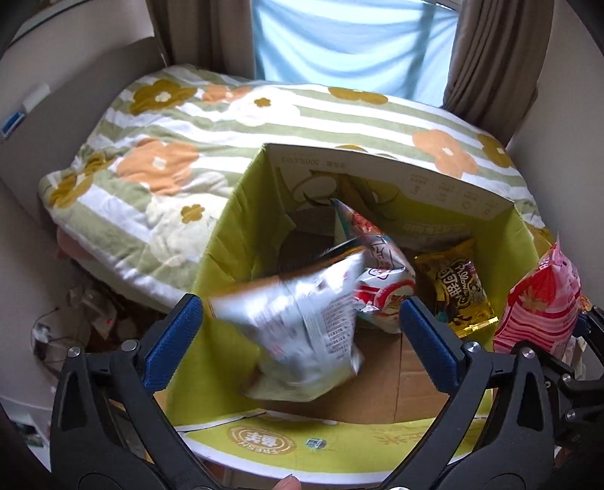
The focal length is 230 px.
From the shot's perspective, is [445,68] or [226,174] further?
[445,68]

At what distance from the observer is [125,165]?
540 mm

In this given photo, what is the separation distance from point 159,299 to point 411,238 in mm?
521

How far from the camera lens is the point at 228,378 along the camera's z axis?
150 mm

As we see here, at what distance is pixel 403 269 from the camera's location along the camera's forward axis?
7.01 inches

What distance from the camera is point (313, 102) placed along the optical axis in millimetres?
844

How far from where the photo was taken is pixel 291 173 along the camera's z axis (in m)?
0.239

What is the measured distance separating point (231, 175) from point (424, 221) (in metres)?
0.514

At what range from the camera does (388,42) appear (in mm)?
839

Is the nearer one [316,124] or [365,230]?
[365,230]

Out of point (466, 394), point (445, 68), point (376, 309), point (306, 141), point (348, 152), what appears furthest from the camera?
point (445, 68)

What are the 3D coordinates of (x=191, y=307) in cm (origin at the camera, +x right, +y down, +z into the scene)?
(-5.0, 3.4, 9.2)

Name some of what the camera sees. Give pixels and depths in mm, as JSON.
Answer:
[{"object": "silver snack bag", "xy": [298, 328], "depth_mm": 118}, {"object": "floral striped quilt", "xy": [189, 151], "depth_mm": 650}, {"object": "yellow bag", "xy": [457, 290], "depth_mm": 218}, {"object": "green cardboard box", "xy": [381, 170], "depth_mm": 221}, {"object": "white-red bag", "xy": [381, 279], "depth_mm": 176}]

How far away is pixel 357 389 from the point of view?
7.63 inches

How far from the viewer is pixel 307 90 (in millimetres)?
901

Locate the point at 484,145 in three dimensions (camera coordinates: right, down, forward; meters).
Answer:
(0.873, -0.411, 0.803)

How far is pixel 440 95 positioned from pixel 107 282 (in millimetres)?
1741

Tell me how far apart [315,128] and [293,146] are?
602 mm
